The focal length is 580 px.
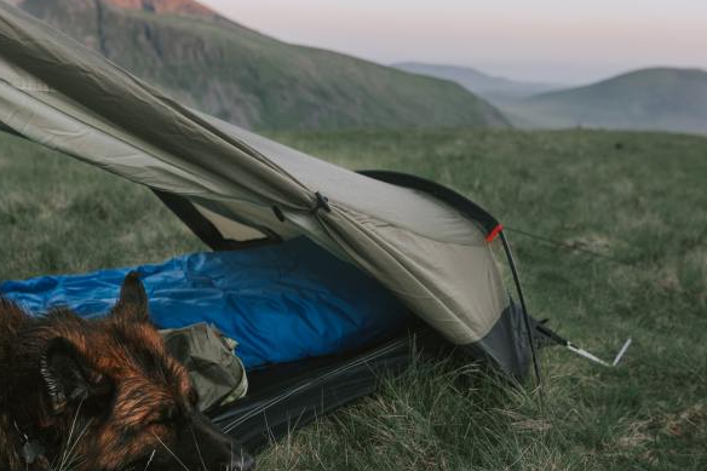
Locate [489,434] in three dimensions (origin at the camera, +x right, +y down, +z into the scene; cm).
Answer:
(74, 109, 317)

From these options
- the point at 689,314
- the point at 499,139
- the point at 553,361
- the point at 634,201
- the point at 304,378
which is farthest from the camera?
the point at 499,139

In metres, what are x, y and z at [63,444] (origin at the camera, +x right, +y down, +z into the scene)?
(-1.14, 0.82, 2.18)

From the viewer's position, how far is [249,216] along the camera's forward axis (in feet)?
16.4

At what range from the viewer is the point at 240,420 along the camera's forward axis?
2981 millimetres

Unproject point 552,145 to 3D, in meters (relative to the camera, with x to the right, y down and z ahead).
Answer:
(5.93, -2.64, 18.08)

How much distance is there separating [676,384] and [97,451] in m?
4.00

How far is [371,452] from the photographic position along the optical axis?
117 inches

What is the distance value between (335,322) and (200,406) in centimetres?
118

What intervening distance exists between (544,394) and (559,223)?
20.3 ft

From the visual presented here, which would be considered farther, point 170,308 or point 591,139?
point 591,139

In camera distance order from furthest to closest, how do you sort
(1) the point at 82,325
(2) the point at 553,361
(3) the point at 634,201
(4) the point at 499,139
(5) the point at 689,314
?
(4) the point at 499,139 → (3) the point at 634,201 → (5) the point at 689,314 → (2) the point at 553,361 → (1) the point at 82,325

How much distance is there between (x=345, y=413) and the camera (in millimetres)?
3284

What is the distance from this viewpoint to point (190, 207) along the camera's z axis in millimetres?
5439

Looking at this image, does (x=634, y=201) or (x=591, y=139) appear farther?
(x=591, y=139)

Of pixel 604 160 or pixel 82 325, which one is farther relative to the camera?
pixel 604 160

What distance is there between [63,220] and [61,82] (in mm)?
4826

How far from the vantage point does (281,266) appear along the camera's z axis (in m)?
4.60

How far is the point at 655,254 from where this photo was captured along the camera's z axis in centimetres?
782

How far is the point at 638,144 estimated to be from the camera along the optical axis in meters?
20.9

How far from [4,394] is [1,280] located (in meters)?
3.57

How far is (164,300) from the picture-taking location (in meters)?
4.06

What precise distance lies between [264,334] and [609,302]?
160 inches
